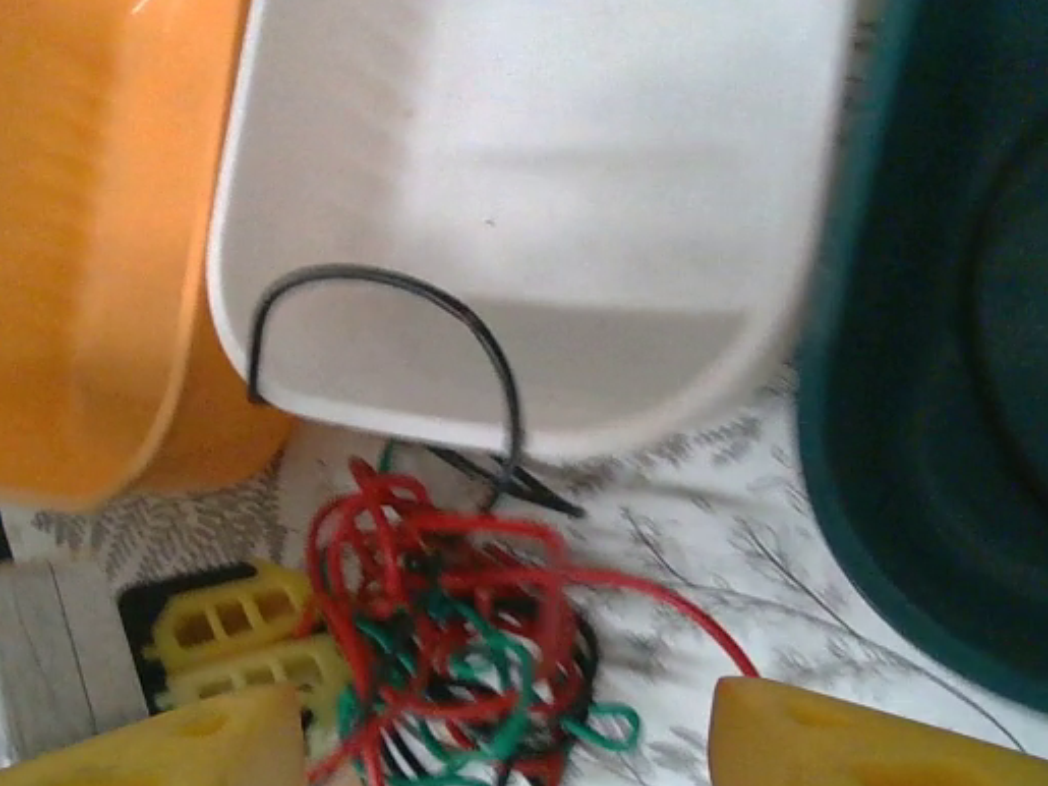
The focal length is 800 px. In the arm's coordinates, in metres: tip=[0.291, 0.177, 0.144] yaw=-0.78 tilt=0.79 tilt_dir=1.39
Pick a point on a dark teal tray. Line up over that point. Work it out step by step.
Dark teal tray: at (1004, 15)
Where the gripper would land: (753, 635)
Gap right in the image ≈ 0.071 m
Gap up in the image ≈ 0.144 m
Image right, in the arm's axes = (cos(yaw), sin(yaw)) = (cos(-0.78), sin(-0.78)) = (0.711, -0.703)
Image up, in the arm's axes = (-sin(yaw), cos(yaw)) = (0.703, 0.711)
Move = gap right × image right + gap up × image up = 0.071 × (0.711, -0.703) + 0.144 × (0.703, 0.711) = (0.152, 0.052) m
Goal = tip + move = (0.291, 0.177) + (0.152, 0.052) = (0.443, 0.229) m
Length of the move = √(0.152² + 0.052²) = 0.161 m
Lined up before the move (within 0.02 m)? 0.161 ≥ 0.02, so no
